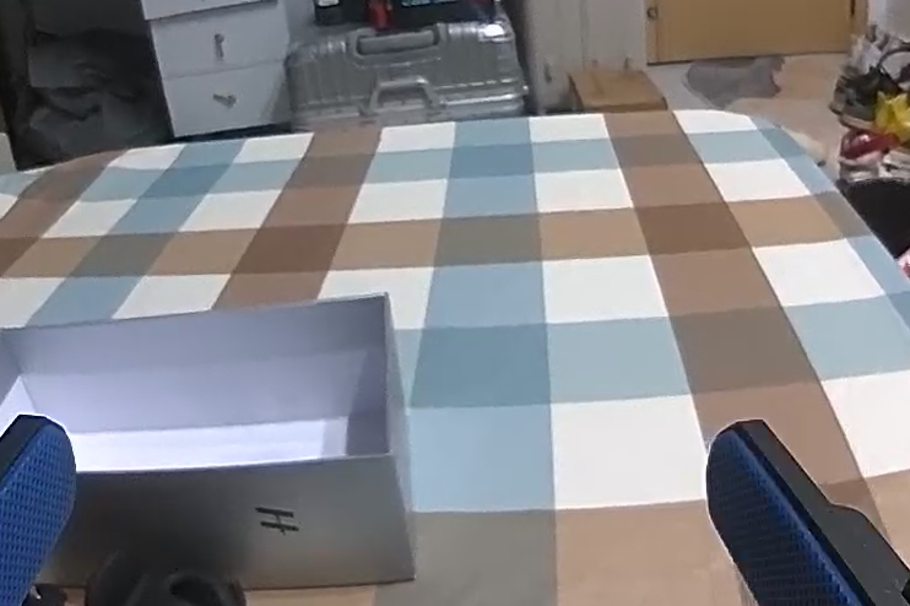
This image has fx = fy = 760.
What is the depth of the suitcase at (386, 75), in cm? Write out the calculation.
True size ~ 46.6 cm
Edges: (289, 82), (519, 66)
Size in the image = sqrt((519 - 289)**2 + (82 - 66)**2) = 231 px
Depth = focal length * true size / size in the image = 760 * 46.6 / 231 = 153.3 cm
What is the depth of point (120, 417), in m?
0.328
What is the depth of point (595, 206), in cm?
48.7
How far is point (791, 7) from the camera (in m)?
2.102
